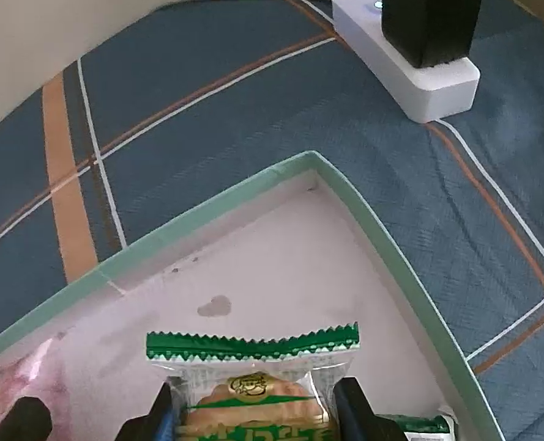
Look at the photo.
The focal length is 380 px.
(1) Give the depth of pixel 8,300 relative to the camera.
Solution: 211 millimeters.
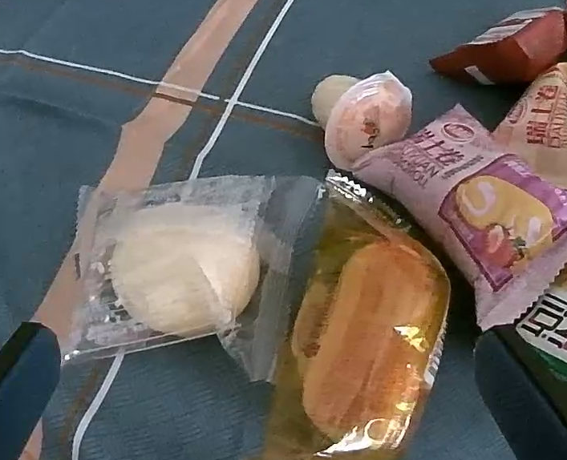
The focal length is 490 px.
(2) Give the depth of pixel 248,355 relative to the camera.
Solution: 170 millimeters.
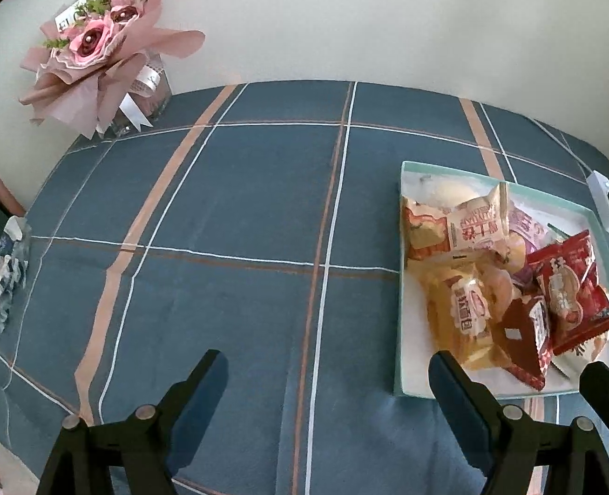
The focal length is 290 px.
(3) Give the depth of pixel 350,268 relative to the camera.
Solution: 251 millimeters.
